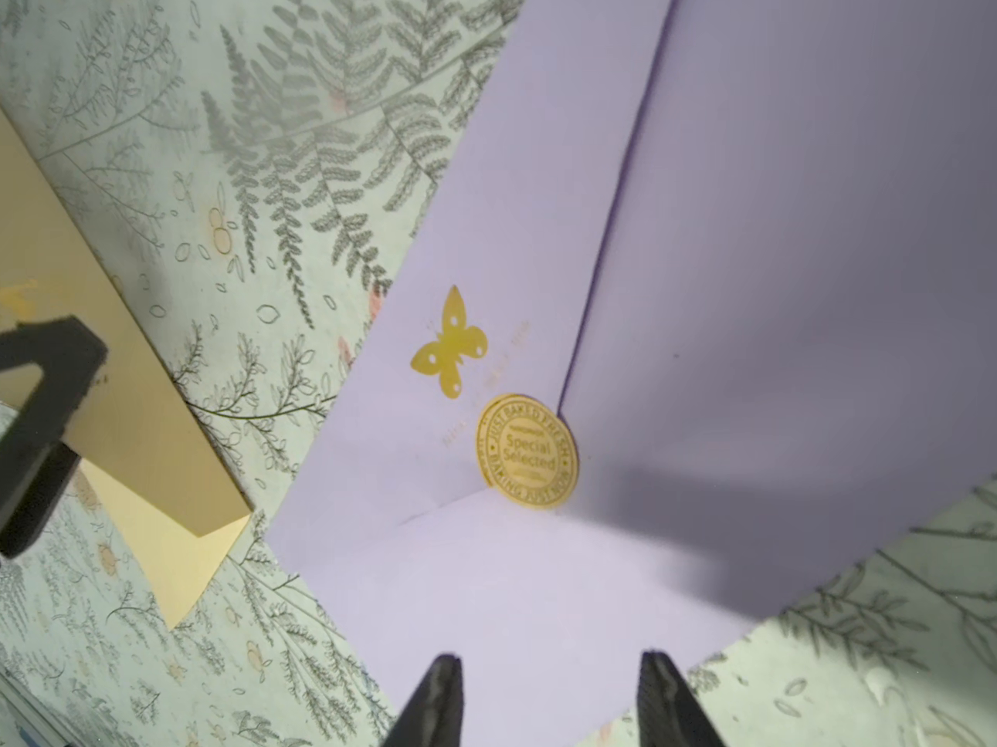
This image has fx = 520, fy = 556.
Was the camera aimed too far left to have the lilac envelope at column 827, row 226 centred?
Yes.
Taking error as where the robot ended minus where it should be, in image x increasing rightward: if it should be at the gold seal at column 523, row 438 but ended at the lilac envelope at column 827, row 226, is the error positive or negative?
Positive.
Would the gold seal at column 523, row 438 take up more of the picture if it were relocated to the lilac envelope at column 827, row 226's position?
Yes.
